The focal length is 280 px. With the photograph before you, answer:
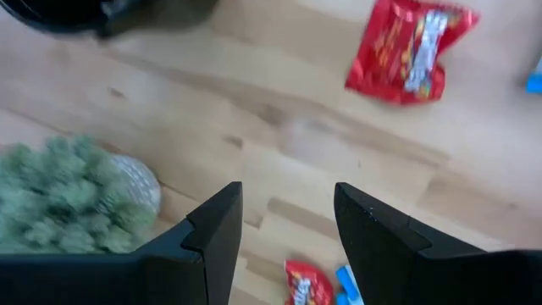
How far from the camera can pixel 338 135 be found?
25.0 centimetres

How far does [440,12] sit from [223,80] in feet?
0.60

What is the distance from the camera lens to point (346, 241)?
0.09m

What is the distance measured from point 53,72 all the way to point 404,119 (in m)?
0.38

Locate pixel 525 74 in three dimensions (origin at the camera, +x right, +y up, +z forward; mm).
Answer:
(190, 57, 203)

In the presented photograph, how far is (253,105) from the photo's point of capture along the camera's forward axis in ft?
0.86

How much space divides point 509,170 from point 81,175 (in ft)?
1.12

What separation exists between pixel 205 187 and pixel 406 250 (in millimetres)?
261

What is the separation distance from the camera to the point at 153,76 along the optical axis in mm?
283

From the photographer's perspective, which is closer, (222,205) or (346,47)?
(222,205)

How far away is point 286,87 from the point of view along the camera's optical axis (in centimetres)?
25.1

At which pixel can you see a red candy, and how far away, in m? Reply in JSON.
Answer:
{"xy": [408, 51], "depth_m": 0.207}

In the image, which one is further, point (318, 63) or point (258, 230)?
point (258, 230)

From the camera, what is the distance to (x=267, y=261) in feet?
0.99

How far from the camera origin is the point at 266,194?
11.15 inches

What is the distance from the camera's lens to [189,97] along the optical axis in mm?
279

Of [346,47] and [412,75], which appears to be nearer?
[412,75]

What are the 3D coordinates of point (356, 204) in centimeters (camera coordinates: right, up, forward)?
(2.6, -1.6, 8.4)
